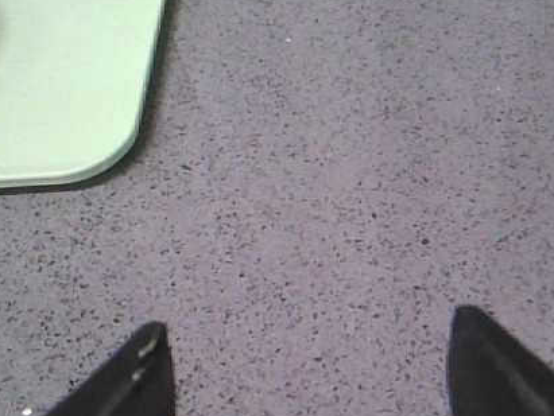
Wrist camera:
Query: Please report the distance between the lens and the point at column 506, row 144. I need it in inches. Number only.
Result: 12.7
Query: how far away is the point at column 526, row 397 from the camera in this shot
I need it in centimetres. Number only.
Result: 8.3
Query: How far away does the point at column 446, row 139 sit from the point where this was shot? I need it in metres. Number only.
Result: 0.330
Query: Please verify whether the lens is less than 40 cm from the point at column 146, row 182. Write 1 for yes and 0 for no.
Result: 1
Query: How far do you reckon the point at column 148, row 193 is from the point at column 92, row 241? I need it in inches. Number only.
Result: 1.4
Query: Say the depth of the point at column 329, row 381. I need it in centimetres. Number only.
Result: 25.7
